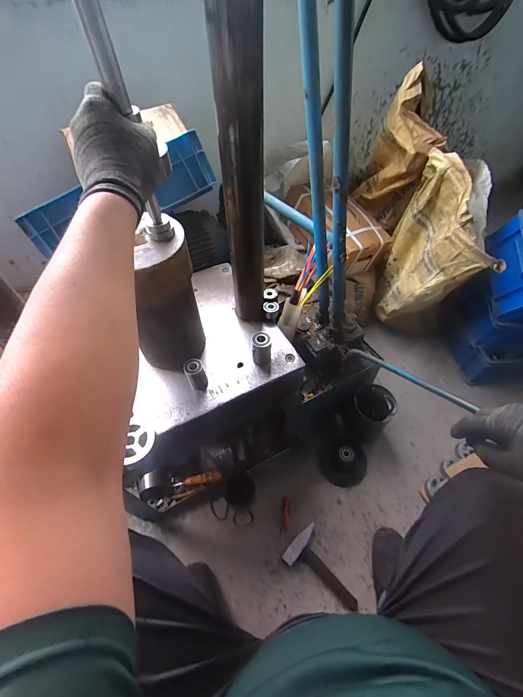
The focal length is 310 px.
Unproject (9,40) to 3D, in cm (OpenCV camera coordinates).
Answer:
(-54.6, -66.6, 66.3)

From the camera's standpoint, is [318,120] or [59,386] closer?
[59,386]

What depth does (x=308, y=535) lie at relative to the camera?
82.3 cm

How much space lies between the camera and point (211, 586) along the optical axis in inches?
30.26

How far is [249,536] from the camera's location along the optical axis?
2.706 ft

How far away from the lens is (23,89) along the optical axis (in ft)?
2.399

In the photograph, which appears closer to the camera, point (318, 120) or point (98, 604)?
point (98, 604)

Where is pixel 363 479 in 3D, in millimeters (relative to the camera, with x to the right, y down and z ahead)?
(306, 395, 923)

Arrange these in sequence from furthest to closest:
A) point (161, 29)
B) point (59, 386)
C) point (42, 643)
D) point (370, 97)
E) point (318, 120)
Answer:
point (370, 97)
point (161, 29)
point (318, 120)
point (59, 386)
point (42, 643)

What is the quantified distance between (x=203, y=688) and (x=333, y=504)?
0.527 m

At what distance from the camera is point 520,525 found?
42.6cm

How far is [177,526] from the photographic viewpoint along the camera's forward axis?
2.783 feet

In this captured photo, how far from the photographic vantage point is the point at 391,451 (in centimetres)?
96.2

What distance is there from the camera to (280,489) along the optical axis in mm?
889

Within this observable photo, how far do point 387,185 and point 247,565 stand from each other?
1286 millimetres

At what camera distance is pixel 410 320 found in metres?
1.397

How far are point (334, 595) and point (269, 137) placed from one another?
4.693 feet

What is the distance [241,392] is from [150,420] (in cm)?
17.1

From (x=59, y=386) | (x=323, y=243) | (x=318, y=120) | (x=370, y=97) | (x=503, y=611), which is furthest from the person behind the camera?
(x=370, y=97)

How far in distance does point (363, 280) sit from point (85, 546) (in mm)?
1188

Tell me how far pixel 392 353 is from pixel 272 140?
921 millimetres

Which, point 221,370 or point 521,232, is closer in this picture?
point 221,370

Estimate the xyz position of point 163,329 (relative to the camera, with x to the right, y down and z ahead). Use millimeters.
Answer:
(-165, -32, 513)
